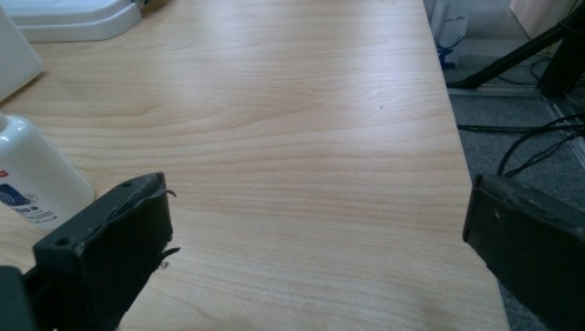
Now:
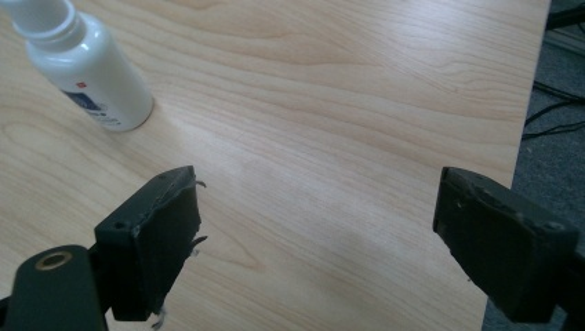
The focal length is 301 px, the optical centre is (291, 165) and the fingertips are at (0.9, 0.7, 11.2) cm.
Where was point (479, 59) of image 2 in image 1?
[394, 81]
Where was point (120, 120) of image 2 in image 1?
[56, 213]
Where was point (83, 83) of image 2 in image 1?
[4, 171]
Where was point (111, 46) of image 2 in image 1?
[35, 136]
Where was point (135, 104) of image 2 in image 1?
[70, 192]
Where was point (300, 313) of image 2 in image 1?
out of view
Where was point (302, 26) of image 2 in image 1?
[232, 101]
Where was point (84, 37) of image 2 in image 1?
[3, 130]
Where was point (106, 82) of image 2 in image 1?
[32, 169]
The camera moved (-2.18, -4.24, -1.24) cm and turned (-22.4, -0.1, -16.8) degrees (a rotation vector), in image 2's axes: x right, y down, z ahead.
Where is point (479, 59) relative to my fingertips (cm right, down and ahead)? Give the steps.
Same point in image 1: (394, 81)
Lens distortion: small
Without the rotation = (394, 81) rotated by (22.4, 0.1, 16.8) degrees = (458, -23)
Parallax in y = -23 - 59 = -82 px
Pixels from centre = -23 - 165 = -188 px
Depth = (focal length × move down - pixels from centre × move ahead) / parallax = (301 × (-4.24) - (-188) × (-1.24)) / (-82) = (-1276.24 - 233.12) / (-82) = -1509.36 / (-82) = 18.4 cm
Right of the camera = (x - centre x) × depth / focal length = (479 - 291) × 18.4 / 301 = 11.5 cm
Down from the camera = (y - centre y) × depth / focal length = (59 - 165) × 18.4 / 301 = -6.5 cm
From the fingertips = (right, down, depth) - fingertips = (11.5, -6.5, 18.4) - (0.9, 0.7, 11.2) = (10.6, -7.2, 7.2) cm
If I closed now, would that point be between the fingertips? no
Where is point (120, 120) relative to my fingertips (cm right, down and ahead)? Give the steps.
Same point in image 1: (56, 213)
Lens distortion: small
Without the rotation = (56, 213) rotated by (22.4, 0.1, 16.8) degrees = (56, 20)
Parallax in y = 20 - 120 = -100 px
Pixels from centre = 20 - 165 = -145 px
Depth = (focal length × move down - pixels from centre × move ahead) / parallax = (301 × (-4.24) - (-145) × (-1.24)) / (-100) = (-1276.24 - 179.8) / (-100) = -1456.04 / (-100) = 14.6 cm
Right of the camera = (x - centre x) × depth / focal length = (120 - 291) × 14.6 / 301 = -8.3 cm
Down from the camera = (y - centre y) × depth / focal length = (120 - 165) × 14.6 / 301 = -2.2 cm
From the fingertips = (right, down, depth) - fingertips = (-8.3, -2.2, 14.6) - (0.9, 0.7, 11.2) = (-9.2, -2.9, 3.4) cm
If I closed now, would that point be between the fingertips? no
